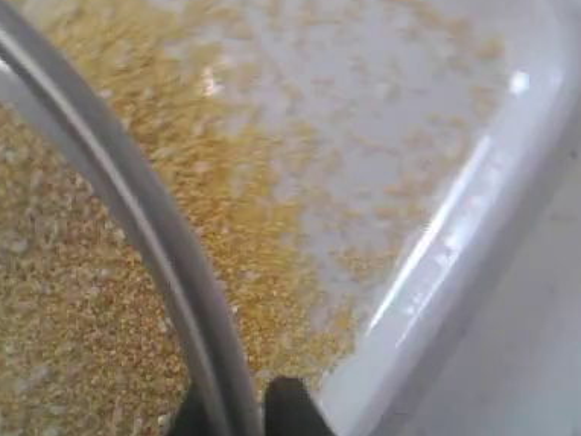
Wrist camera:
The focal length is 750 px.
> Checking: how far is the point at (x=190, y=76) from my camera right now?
0.218 m
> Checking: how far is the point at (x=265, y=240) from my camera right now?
0.208 m
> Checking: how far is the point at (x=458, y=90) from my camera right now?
0.206 m
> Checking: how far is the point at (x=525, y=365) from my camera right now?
0.198 m
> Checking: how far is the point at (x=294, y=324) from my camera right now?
0.204 m
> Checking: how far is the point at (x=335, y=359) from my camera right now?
0.201 m
